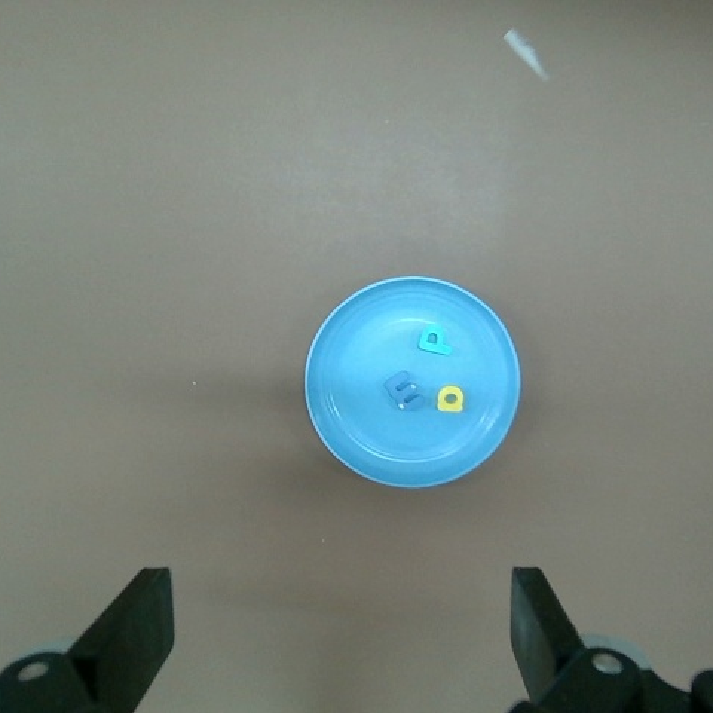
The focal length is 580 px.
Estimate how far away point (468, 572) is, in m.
0.586
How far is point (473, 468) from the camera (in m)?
0.538
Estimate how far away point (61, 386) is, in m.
0.561
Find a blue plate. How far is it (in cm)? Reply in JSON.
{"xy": [413, 372], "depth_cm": 54.9}
